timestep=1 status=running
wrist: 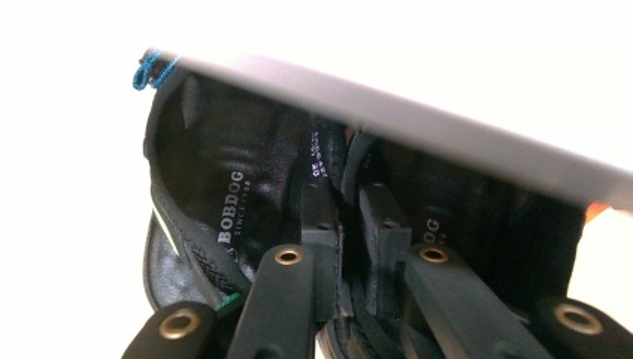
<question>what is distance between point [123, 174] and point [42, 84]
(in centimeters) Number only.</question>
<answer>10.4</answer>
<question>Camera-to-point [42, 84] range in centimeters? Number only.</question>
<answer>24.7</answer>
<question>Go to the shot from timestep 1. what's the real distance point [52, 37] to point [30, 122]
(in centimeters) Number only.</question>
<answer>7.1</answer>
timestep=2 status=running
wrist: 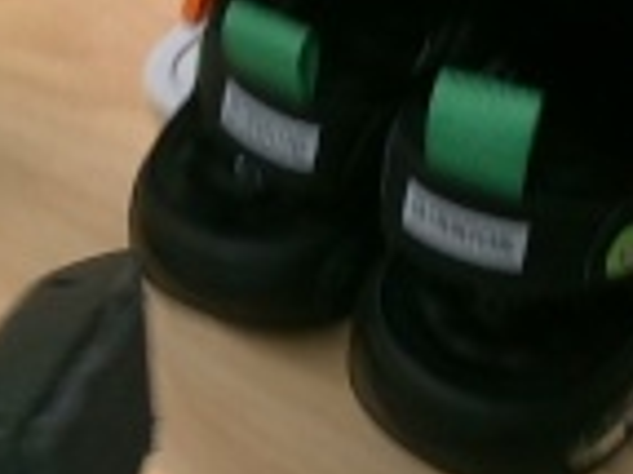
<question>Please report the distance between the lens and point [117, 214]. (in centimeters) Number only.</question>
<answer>30.5</answer>
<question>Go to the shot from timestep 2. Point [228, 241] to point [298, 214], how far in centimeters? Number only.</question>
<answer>1.9</answer>
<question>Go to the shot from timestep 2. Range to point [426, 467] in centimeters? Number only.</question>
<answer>24.7</answer>
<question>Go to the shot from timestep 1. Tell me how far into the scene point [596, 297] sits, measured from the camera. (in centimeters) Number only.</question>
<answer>18.1</answer>
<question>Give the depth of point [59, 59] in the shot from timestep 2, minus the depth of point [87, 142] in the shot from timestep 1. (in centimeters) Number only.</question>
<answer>11.2</answer>
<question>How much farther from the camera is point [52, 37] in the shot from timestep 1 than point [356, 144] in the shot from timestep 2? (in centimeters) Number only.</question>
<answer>3.9</answer>
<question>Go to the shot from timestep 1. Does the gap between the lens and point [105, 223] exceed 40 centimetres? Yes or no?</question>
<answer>No.</answer>
